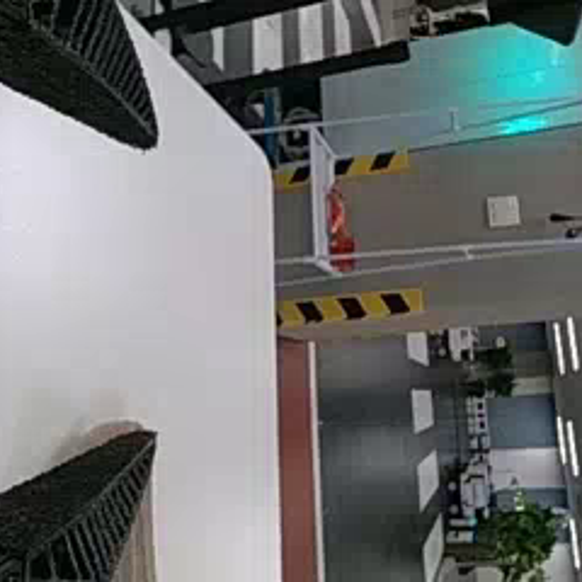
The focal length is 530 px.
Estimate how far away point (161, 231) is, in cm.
44.0
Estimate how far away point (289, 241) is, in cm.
236.5
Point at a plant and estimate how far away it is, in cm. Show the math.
Position in the image: (520, 532)
Edges: (483, 529), (552, 552)
Size in the image = √((552 − 483)² + (552 − 529)²) = 73 px
Actual size ≈ 113.1 cm
Depth = focal length × actual size ÷ size in the image = 530 × 113.1 ÷ 73 = 821.1 cm
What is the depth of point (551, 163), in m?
2.174
